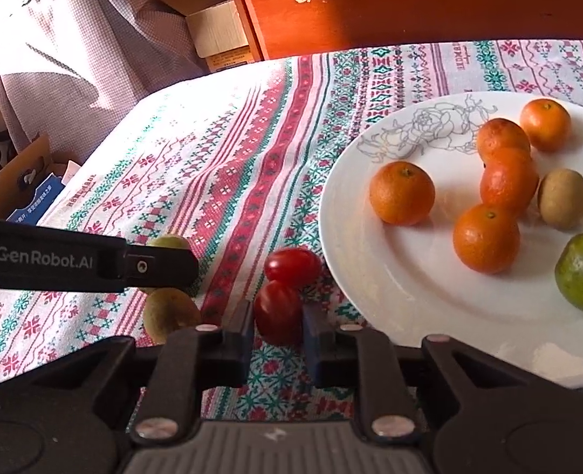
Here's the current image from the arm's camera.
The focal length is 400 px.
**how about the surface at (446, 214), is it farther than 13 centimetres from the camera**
Yes

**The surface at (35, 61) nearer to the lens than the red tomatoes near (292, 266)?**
No

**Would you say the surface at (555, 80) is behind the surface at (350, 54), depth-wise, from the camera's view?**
No

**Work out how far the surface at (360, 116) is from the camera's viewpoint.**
Around 26.8 centimetres.

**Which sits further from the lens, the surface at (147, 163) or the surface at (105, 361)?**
The farther one is the surface at (147, 163).

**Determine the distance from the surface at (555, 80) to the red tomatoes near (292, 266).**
Best guess: 26.0 centimetres.

